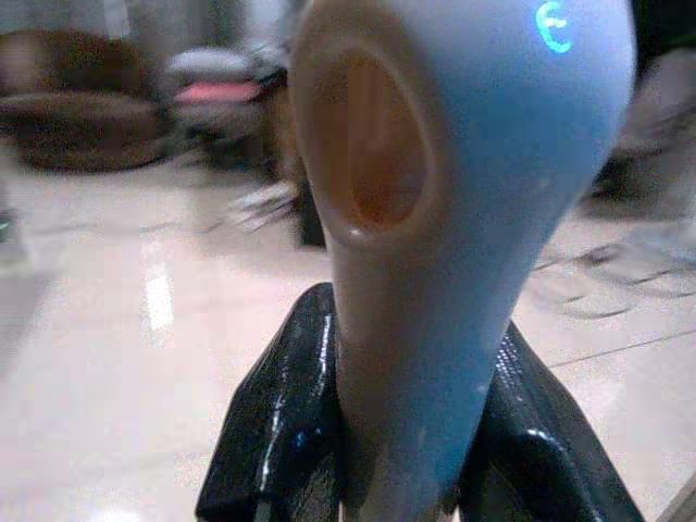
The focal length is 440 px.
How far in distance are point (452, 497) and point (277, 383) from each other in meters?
0.032

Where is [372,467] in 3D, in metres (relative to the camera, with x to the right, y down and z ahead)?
(0.003, 0.029, 0.062)

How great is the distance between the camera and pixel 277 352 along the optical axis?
0.217 feet

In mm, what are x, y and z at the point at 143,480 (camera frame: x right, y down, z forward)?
(-379, 393, 796)

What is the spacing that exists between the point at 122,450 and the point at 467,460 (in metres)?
0.953

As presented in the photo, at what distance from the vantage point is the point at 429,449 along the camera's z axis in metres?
0.058

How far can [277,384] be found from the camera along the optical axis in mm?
60

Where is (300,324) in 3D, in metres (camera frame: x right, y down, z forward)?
(-0.008, 0.010, 0.070)

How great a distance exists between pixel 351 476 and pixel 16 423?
1.056 metres

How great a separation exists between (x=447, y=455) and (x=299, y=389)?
22 millimetres

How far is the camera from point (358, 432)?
61 millimetres

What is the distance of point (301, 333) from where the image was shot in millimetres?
68

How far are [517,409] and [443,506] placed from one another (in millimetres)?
21

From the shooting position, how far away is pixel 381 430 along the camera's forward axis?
59 mm

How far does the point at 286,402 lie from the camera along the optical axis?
0.057 m

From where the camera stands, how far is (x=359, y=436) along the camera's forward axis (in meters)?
0.061

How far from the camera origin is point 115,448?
0.833m
